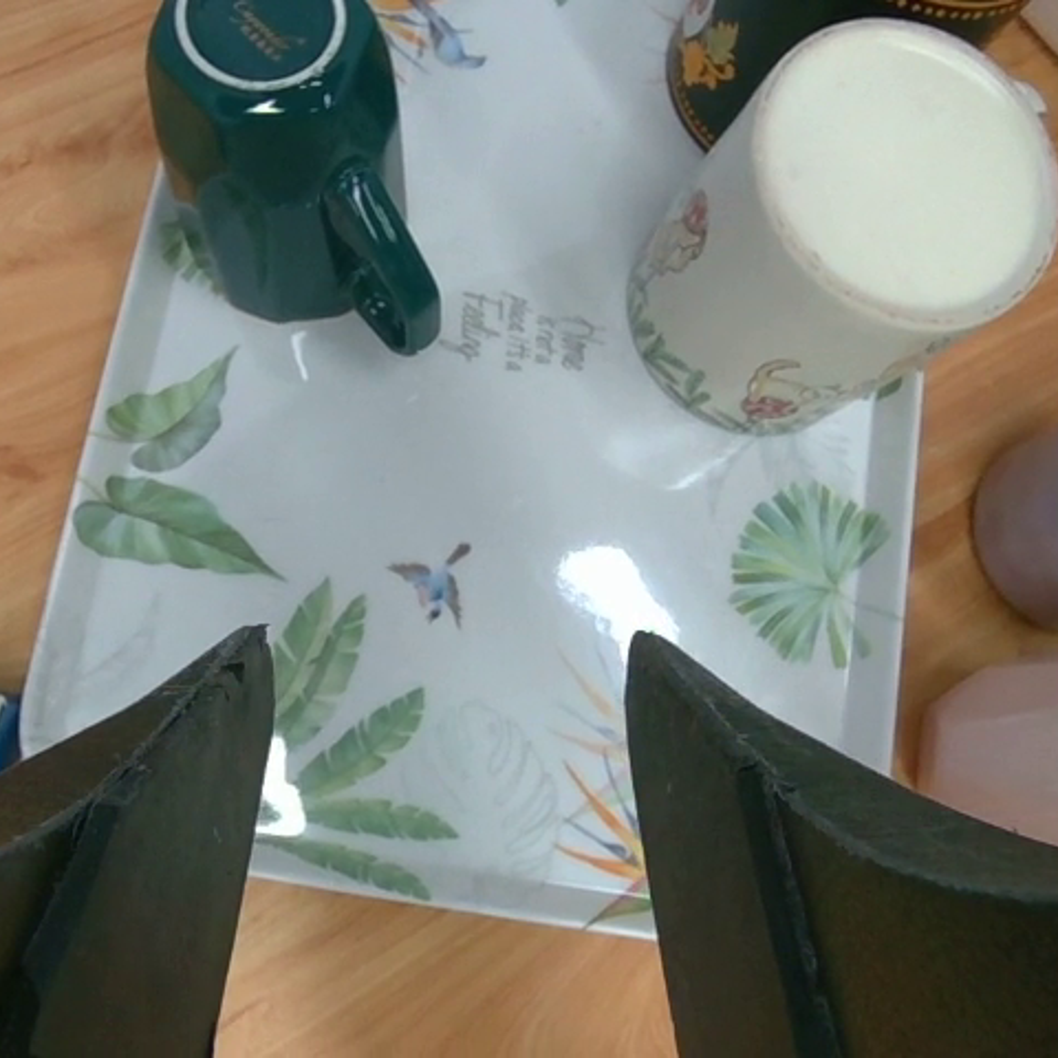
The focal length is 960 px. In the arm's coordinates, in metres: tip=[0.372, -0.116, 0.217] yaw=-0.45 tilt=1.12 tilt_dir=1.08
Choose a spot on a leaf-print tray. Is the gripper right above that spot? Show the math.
Leaf-print tray: pixel (461, 508)
Spot straight below the gripper: (400, 711)
Offset right in the image ≈ 0.021 m
Offset up in the image ≈ 0.076 m
Image right, in the arm's axes = (cos(yaw), sin(yaw)) = (cos(-0.45), sin(-0.45)) = (0.900, -0.435)
Image up, in the arm's axes = (-sin(yaw), cos(yaw)) = (0.435, 0.900)
Move = offset right × image right + offset up × image up = 0.021 × (0.900, -0.435) + 0.076 × (0.435, 0.900) = (0.052, 0.059) m
Target = tip + move = (0.372, -0.116) + (0.052, 0.059) = (0.424, -0.057) m
Distance to move = √(0.052² + 0.059²) = 0.079 m
Lined up (within 0.02 m)? 0.079 ≥ 0.02, so no
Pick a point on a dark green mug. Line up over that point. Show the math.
Dark green mug: pixel (272, 98)
Spot straight below the gripper: (400, 711)
Offset right in the image ≈ -0.043 m
Offset up in the image ≈ 0.158 m
Image right, in the arm's axes = (cos(yaw), sin(yaw)) = (cos(-0.45), sin(-0.45)) = (0.900, -0.435)
Image up, in the arm's axes = (-sin(yaw), cos(yaw)) = (0.435, 0.900)
Move = offset right × image right + offset up × image up = -0.043 × (0.900, -0.435) + 0.158 × (0.435, 0.900) = (0.030, 0.161) m
Target = tip + move = (0.372, -0.116) + (0.030, 0.161) = (0.402, 0.045) m
Distance to move = √(0.030² + 0.161²) = 0.164 m
Already lined up (within 0.02 m)? 0.164 ≥ 0.02, so no
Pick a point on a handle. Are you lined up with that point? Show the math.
Handle: pixel (395, 292)
Spot straight below the gripper: (400, 711)
Offset right in the image ≈ -0.007 m
Offset up in the image ≈ 0.131 m
Image right, in the arm's axes = (cos(yaw), sin(yaw)) = (cos(-0.45), sin(-0.45)) = (0.900, -0.435)
Image up, in the arm's axes = (-sin(yaw), cos(yaw)) = (0.435, 0.900)
Move = offset right × image right + offset up × image up = -0.007 × (0.900, -0.435) + 0.131 × (0.435, 0.900) = (0.051, 0.121) m
Target = tip + move = (0.372, -0.116) + (0.051, 0.121) = (0.423, 0.005) m
Distance to move = √(0.051² + 0.121²) = 0.131 m
Lined up (within 0.02 m)? 0.131 ≥ 0.02, so no
